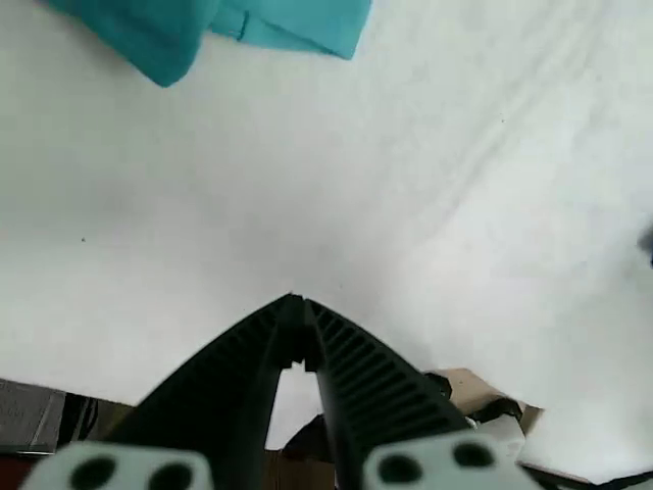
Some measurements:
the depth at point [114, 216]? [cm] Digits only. 17.0
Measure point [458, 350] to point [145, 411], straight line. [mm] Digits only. 178
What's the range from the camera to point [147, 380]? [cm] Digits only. 22.2
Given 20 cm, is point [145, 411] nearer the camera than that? yes
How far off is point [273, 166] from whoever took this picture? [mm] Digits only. 164
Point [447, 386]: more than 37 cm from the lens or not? no
